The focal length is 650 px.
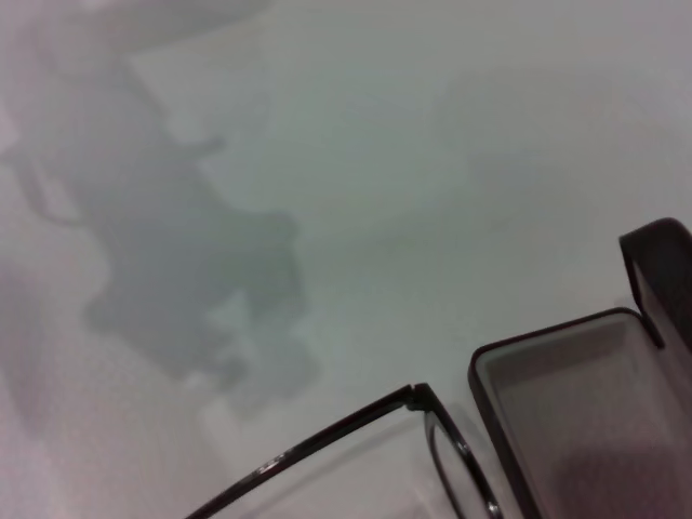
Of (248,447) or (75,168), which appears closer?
(248,447)

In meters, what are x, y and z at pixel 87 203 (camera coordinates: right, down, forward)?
(-0.121, -0.026, 0.300)

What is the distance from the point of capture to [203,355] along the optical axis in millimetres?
260

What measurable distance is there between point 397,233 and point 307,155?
60mm

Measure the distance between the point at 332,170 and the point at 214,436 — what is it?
12.9 centimetres

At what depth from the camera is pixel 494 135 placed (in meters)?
0.31

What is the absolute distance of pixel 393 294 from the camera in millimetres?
270

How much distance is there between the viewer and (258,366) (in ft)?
0.84

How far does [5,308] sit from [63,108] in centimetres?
11.1

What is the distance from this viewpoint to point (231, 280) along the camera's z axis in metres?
0.28

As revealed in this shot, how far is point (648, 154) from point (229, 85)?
20.4cm

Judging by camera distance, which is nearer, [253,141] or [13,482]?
[13,482]

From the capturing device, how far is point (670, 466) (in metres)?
0.23

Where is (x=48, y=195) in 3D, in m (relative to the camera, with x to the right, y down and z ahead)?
(-0.140, -0.031, 0.304)

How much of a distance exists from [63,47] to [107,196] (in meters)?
0.11

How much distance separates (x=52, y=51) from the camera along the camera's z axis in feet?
1.16

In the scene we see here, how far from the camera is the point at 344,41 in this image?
1.142ft

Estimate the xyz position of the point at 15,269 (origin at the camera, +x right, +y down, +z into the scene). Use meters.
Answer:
(-0.145, 0.003, 0.284)

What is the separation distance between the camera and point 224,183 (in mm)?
302

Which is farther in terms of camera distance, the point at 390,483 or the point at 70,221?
the point at 70,221

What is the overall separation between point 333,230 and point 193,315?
0.228 feet
